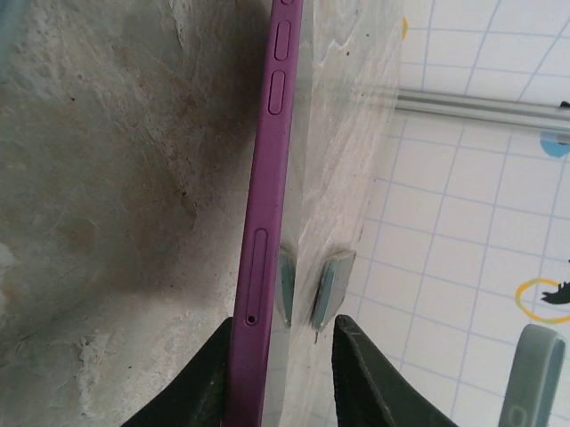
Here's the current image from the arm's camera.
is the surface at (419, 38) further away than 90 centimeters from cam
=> Nope
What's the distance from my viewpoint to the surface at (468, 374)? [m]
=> About 0.54 meters
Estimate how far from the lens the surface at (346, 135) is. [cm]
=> About 29 centimeters
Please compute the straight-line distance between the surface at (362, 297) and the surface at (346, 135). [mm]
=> About 392 millimeters
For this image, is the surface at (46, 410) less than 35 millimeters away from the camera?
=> Nope
